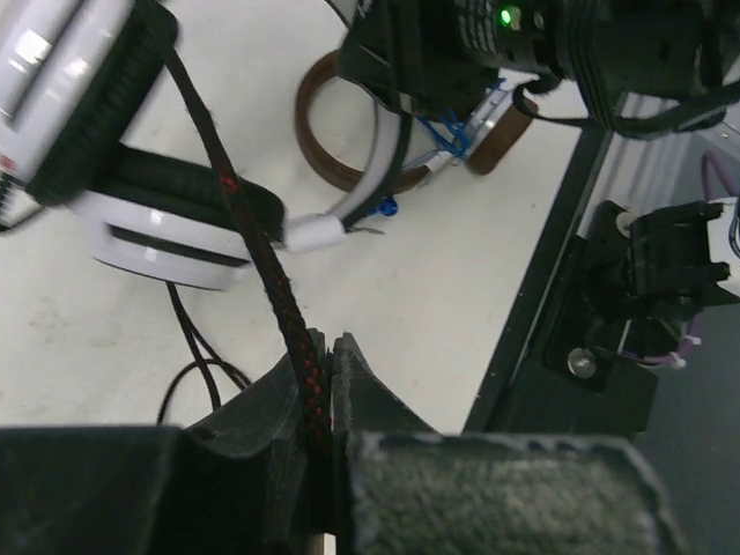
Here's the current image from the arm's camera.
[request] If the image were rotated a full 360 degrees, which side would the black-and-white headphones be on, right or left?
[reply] left
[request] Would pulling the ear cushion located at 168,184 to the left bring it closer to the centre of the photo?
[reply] no
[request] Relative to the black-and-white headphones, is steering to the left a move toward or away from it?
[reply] toward
